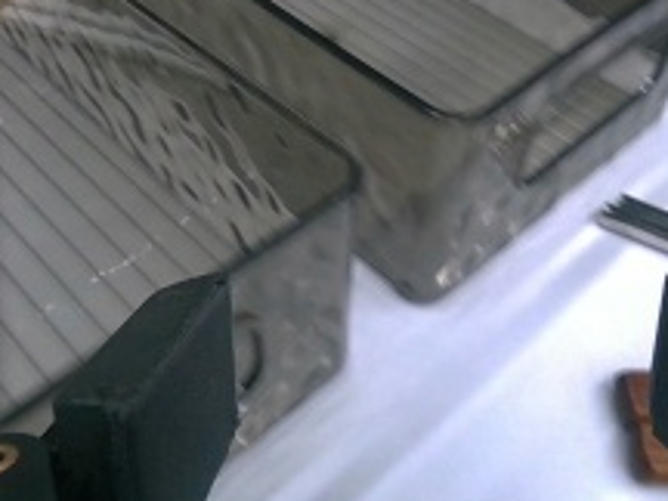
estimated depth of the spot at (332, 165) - 154 millimeters
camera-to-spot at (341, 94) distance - 181 millimeters
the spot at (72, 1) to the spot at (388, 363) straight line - 153 millimeters
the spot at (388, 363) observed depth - 201 millimeters
